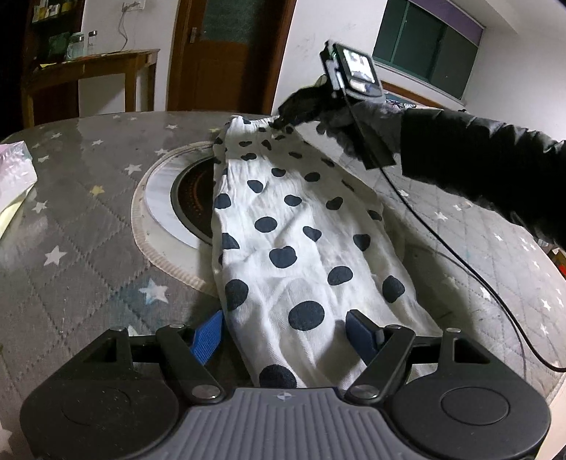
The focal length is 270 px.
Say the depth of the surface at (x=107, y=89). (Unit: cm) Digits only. 162.5
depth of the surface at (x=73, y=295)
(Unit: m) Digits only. 0.152
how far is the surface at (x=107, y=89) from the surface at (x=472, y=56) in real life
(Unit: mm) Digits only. 4402
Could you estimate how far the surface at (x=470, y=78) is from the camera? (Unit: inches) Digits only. 108.0
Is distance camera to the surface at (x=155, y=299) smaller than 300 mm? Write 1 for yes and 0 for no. 1
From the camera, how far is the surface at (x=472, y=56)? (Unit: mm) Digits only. 2547
